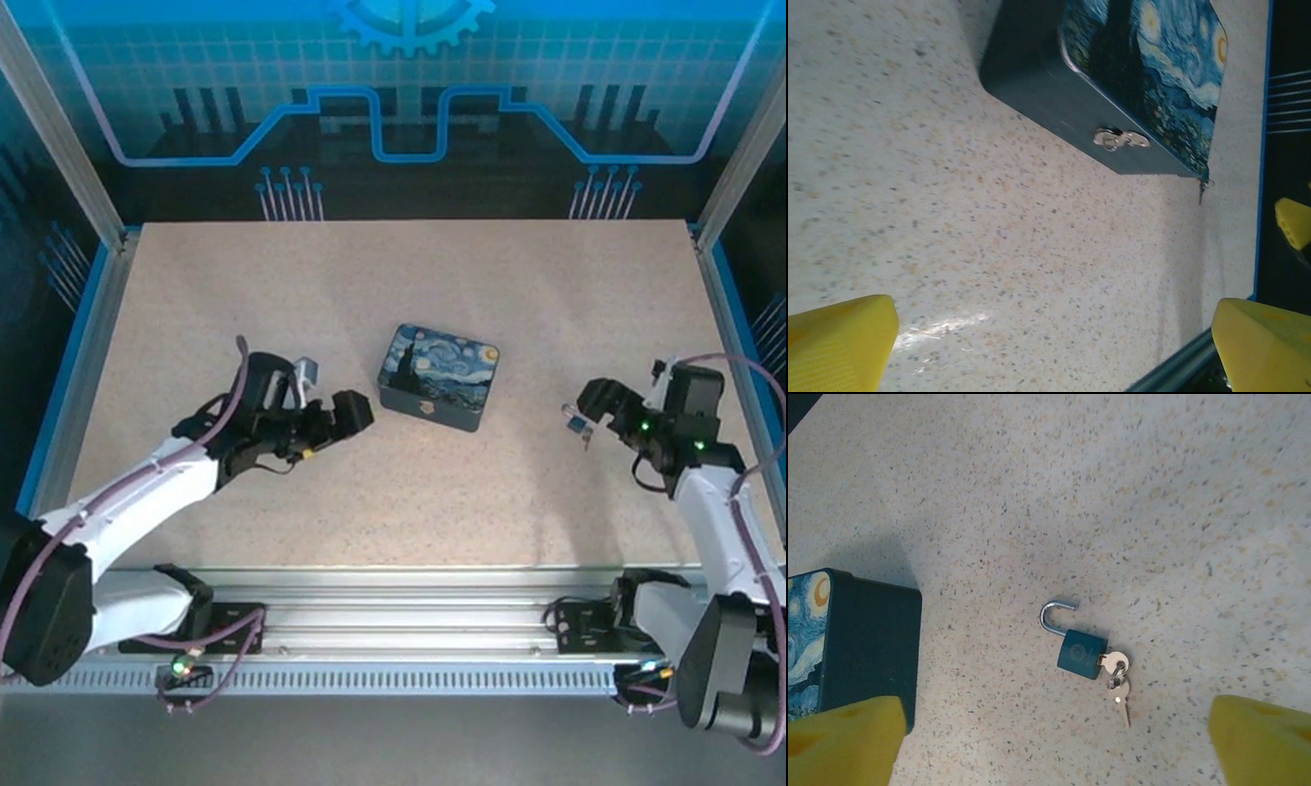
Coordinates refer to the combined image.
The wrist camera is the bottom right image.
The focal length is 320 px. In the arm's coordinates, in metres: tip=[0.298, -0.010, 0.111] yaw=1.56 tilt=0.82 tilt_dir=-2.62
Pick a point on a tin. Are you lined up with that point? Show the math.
Tin: pixel (853, 647)
Spot straight below the gripper: (1140, 689)
Gap right in the image: about -0.182 m
Gap up in the image: about 0.027 m
Image right, in the arm's axes = (cos(yaw), sin(yaw)) = (cos(1.56), sin(1.56)) = (0.011, 1.000)
Image up, in the arm's axes = (-sin(yaw), cos(yaw)) = (-1.000, 0.011)
Move = gap right * image right + gap up * image up = -0.182 * (0.011, 1.000) + 0.027 * (-1.000, 0.011) = (-0.029, -0.182) m
Goal = tip + move = (0.298, -0.010) + (-0.029, -0.182) = (0.269, -0.192) m
Distance to move = sqrt((-0.029)^2 + (-0.182)^2) = 0.184 m
Lined up (within 0.02 m)? 0.184 >= 0.02, so no
